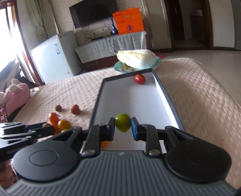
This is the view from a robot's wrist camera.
[request] What is the direct line distance between the light blue plate @ (119, 67) and the white floor @ (150, 105) in m? Number only.
[reply] 0.281
[request] Looking at this photo, would you say the white floor @ (150, 105) is nearer to the camera than the point at (118, 151)? True or false?
[reply] false
[request] camera to the round green fruit @ (123, 124) distance pls
Answer in m. Number only.
[reply] 0.137
[request] Tell me which of the point at (168, 178) and the light blue plate @ (119, 67) is more distant from the lens.
[reply] light blue plate @ (119, 67)
[request] Work out how far the point at (58, 99) is from the camera's viewpoint. Answer in m. Number only.
[reply] 0.444
